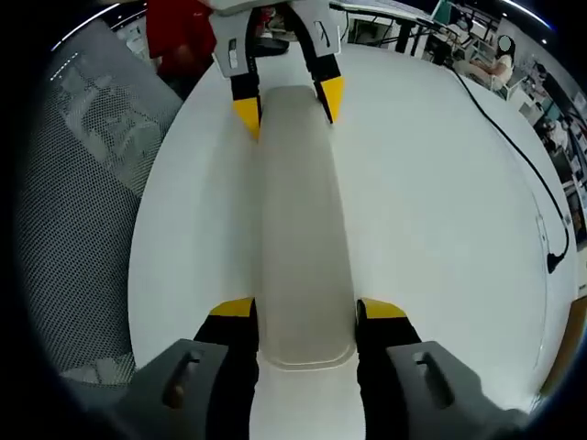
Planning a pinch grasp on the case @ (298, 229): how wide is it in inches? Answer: 1.9 inches
